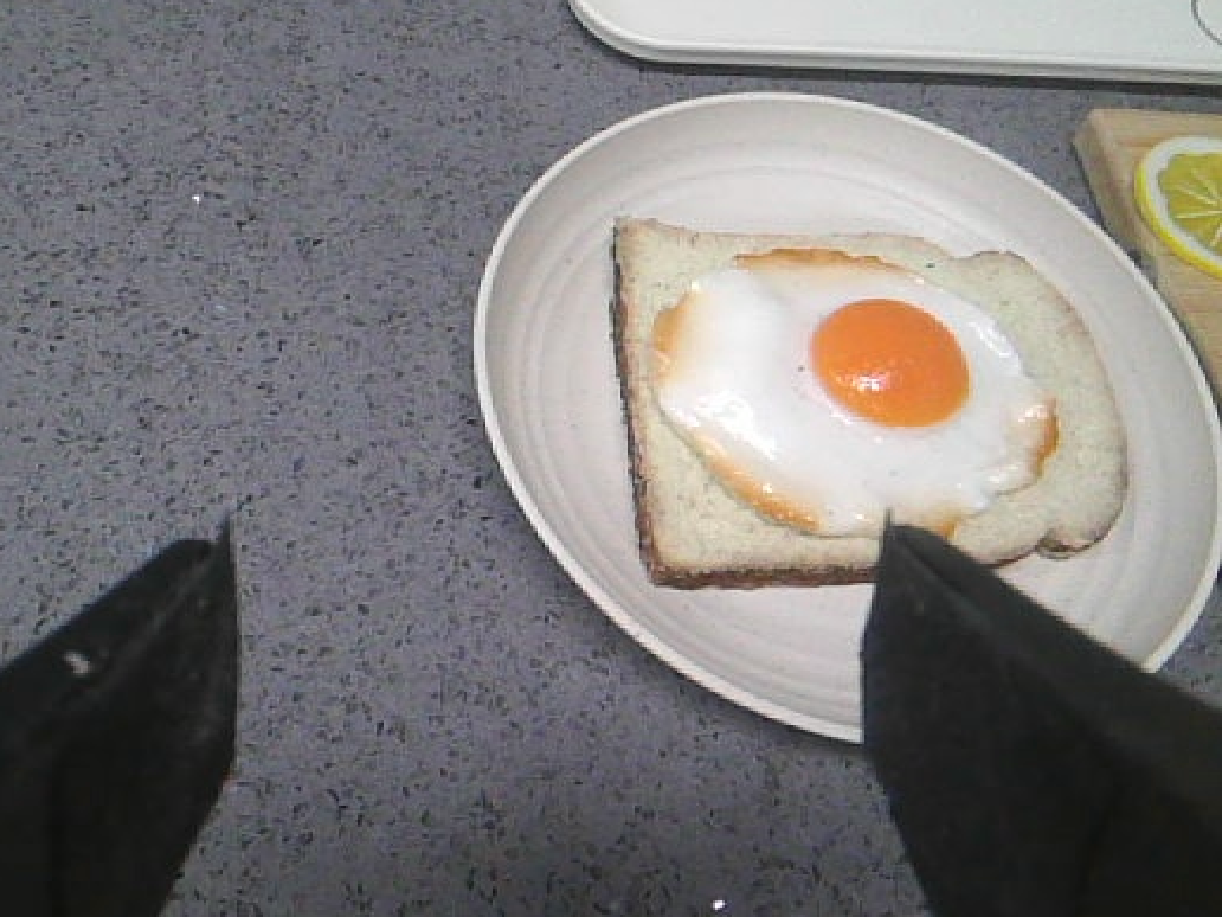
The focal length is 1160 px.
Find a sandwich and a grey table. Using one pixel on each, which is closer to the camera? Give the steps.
Sandwich: pixel (863, 404), depth ≈ 29.8 cm
Grey table: pixel (140, 176), depth ≈ 34.5 cm
Depths: 29.8 < 34.5
Answer: sandwich
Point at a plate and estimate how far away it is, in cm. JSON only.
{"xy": [569, 389], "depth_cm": 31.7}
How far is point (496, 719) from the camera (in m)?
0.267
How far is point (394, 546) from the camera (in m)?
0.288
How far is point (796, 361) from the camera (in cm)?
30.3
